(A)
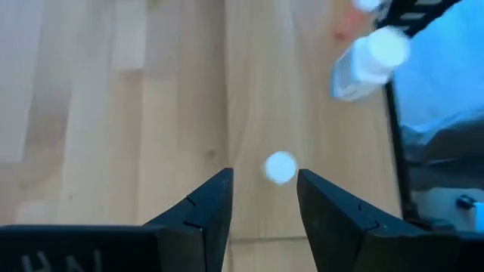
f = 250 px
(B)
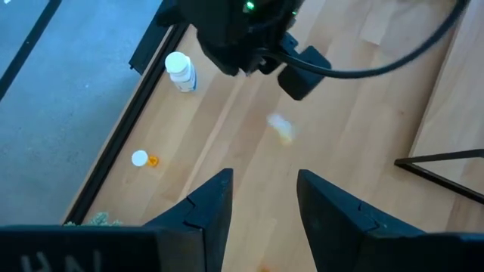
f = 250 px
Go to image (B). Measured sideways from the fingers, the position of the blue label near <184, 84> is 12 cm to the left.
